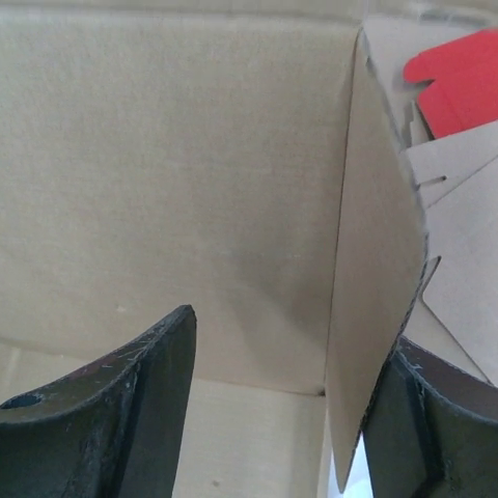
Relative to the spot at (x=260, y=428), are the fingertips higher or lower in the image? higher
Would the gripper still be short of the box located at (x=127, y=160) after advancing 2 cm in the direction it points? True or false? true
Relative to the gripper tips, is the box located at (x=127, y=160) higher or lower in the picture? higher
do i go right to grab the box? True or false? false
